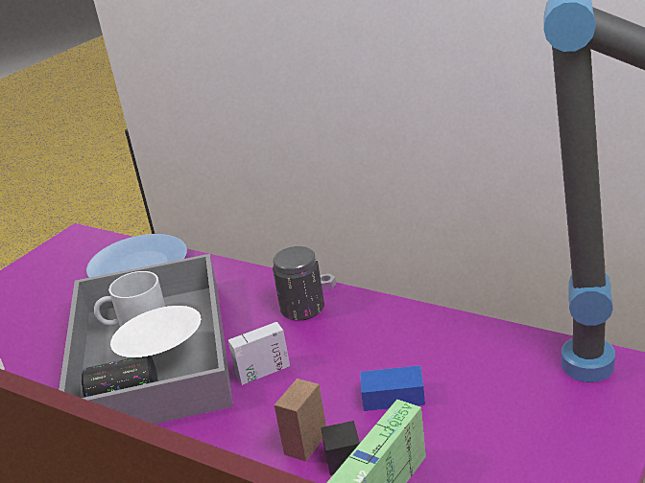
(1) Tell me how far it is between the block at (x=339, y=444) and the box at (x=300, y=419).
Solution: about 0.07 m
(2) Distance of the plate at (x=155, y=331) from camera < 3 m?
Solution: yes
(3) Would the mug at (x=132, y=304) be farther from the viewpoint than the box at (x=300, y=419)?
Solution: yes
